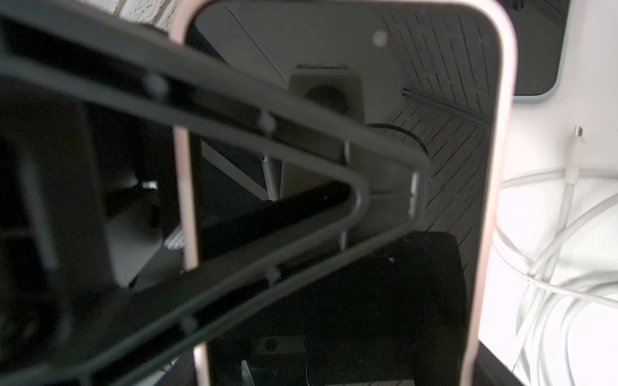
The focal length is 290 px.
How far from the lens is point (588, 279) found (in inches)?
6.69

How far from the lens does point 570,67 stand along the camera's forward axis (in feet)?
0.60

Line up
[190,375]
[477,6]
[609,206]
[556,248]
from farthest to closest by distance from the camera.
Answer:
[556,248], [609,206], [190,375], [477,6]

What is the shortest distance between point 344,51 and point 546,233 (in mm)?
201

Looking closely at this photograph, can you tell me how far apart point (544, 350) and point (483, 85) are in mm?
201

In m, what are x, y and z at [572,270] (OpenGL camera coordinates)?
(0.170, -0.047, -0.174)

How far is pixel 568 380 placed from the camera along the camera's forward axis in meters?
0.17

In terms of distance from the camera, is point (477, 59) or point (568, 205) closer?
point (477, 59)

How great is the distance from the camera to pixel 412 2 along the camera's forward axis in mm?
60

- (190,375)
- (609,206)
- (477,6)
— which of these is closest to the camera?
(477,6)

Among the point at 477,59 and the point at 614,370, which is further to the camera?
the point at 614,370

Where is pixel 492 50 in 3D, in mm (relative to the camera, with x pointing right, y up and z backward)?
(41, 30, -61)

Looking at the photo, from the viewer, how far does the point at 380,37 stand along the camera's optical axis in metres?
0.06

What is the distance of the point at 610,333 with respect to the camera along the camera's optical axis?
0.533 feet

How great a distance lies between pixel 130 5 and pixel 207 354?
0.52m

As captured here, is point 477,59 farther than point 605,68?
No

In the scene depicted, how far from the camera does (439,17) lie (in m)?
0.06

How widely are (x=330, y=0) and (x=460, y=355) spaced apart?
91 millimetres

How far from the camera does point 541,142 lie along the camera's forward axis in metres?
0.19

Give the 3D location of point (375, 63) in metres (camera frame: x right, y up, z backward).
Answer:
(0.015, 0.028, -0.065)

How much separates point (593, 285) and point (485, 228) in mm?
173

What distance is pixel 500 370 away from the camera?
71 mm
